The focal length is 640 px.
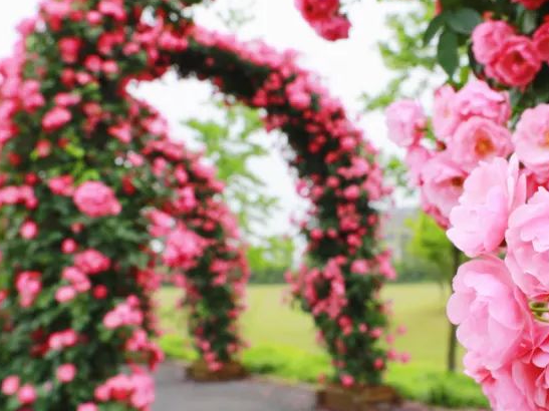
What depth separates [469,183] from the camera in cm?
57

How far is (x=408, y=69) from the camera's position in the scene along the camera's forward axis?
25.1ft

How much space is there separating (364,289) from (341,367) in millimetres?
962

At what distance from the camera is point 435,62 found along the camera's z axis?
1316 mm

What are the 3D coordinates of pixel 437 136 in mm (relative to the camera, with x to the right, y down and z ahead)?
(250, -105, 963)

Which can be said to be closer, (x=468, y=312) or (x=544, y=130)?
(x=468, y=312)

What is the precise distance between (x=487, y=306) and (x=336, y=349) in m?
6.82

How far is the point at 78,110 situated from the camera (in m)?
3.11

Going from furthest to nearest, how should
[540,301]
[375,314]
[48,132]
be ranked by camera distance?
[375,314] > [48,132] > [540,301]

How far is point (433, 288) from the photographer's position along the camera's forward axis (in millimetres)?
9695

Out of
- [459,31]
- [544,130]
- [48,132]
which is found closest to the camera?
[544,130]

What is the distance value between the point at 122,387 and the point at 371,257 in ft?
14.6

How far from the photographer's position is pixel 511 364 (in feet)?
1.59

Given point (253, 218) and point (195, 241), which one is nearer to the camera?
point (195, 241)

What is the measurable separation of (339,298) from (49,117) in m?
4.47

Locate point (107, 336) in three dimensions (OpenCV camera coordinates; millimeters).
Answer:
(-721, 575, 2903)

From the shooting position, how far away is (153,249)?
318cm

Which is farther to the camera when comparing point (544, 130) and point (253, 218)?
point (253, 218)

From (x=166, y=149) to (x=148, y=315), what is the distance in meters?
1.41

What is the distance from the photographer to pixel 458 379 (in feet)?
25.7

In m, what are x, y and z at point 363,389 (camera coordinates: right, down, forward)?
(1.01, 2.07, 7.11)

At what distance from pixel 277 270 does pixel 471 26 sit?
1044cm

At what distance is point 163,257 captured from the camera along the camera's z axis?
10.5 ft
